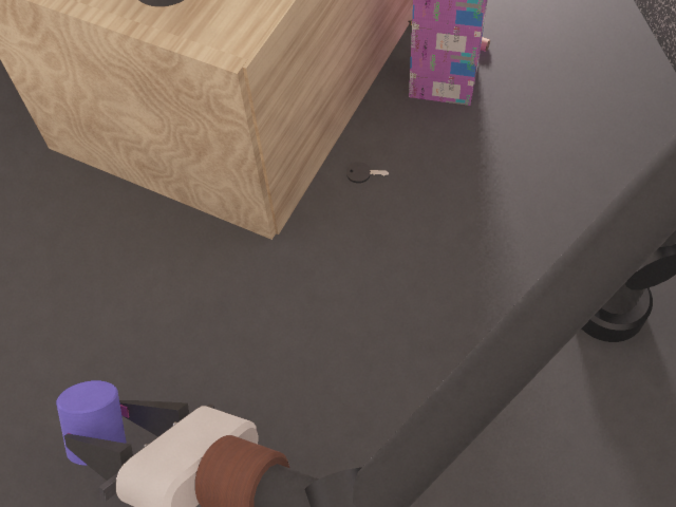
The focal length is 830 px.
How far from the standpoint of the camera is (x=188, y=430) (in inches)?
26.18

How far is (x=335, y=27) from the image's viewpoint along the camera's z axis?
0.831m

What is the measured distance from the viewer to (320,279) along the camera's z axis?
0.872 m

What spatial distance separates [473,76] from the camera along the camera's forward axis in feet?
3.087

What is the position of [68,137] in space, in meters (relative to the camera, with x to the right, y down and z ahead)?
(-0.304, -0.130, 0.930)

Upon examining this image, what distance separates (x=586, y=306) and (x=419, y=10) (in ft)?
1.485

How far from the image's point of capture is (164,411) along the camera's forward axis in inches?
27.54

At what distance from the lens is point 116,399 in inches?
27.72

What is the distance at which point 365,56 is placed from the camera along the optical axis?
950mm

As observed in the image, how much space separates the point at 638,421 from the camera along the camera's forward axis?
779 mm

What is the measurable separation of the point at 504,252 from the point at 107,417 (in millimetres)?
435

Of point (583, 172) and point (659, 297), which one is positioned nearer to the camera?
point (659, 297)

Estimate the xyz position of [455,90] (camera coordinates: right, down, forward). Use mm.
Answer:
(136, -188, 966)

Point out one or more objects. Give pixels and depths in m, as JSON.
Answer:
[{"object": "cylinder", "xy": [91, 413], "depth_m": 0.684}, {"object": "key", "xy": [362, 172], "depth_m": 0.936}]

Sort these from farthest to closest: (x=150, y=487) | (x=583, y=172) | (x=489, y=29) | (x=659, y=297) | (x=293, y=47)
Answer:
(x=489, y=29) → (x=583, y=172) → (x=659, y=297) → (x=293, y=47) → (x=150, y=487)

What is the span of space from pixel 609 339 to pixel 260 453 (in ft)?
1.254

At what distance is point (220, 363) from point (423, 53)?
406 mm

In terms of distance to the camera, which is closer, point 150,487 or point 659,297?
point 150,487
